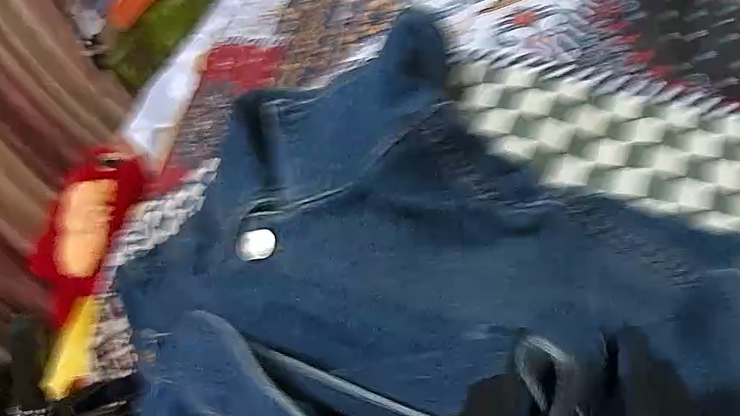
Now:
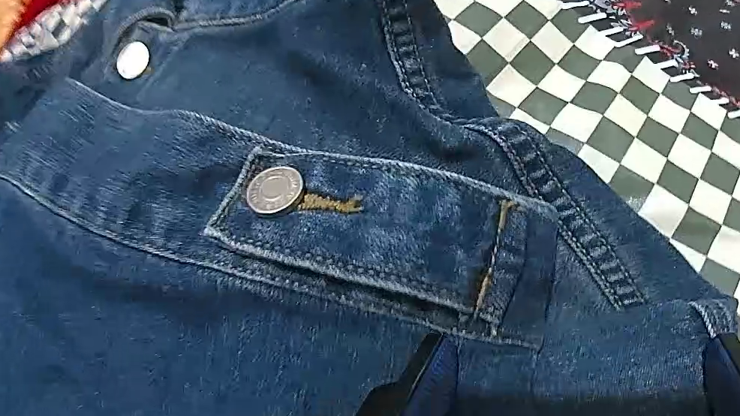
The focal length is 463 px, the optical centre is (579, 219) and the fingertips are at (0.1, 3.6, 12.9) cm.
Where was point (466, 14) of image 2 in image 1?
[516, 126]
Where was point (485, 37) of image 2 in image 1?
[540, 140]
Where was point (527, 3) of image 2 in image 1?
[562, 95]
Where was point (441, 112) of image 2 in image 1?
[514, 203]
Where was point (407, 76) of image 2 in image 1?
[479, 186]
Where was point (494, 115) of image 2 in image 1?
[559, 192]
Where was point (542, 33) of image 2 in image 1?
[584, 115]
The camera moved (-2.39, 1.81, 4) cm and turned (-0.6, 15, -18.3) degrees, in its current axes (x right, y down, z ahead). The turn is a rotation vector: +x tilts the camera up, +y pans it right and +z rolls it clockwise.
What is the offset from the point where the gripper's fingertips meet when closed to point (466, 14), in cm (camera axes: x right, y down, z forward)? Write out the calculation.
Same point in image 1: (516, 126)
Lens distortion: too large to triangulate
Depth ≈ 17.4 cm
Right of the camera ≈ -4.7 cm
Down from the camera ≈ -8.4 cm
From the fingertips = (right, down, depth) - fingertips = (-4.7, -8.4, 17.4) - (0.1, 3.6, 12.9) = (-4.8, -12.0, 4.5) cm
Between the fingers? no
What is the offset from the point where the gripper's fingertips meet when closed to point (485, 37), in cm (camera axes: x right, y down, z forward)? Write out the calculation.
Same point in image 1: (540, 140)
Lens distortion: too large to triangulate
Depth ≈ 17.4 cm
Right of the camera ≈ -3.8 cm
Down from the camera ≈ -7.3 cm
From the fingertips = (right, down, depth) - fingertips = (-3.8, -7.3, 17.4) - (0.1, 3.6, 12.9) = (-3.9, -10.9, 4.5) cm
Between the fingers? no
